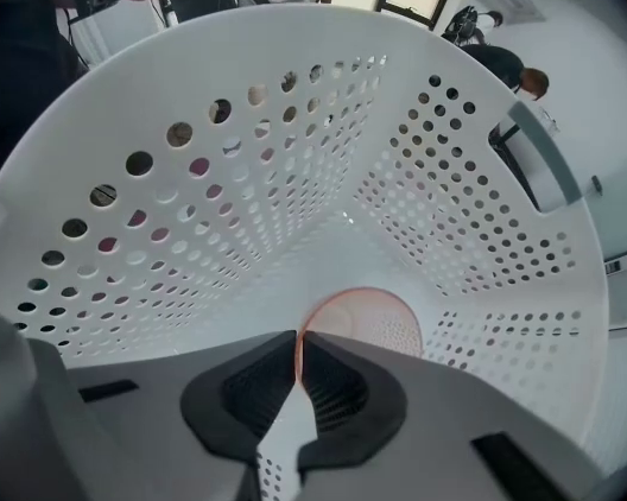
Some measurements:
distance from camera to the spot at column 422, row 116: 4.4 inches
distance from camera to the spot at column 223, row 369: 2.8 inches
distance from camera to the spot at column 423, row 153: 5.3 inches
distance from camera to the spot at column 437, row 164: 5.2 inches
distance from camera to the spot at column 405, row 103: 4.4 inches
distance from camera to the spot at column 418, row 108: 4.3 inches
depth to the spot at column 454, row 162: 4.7 inches
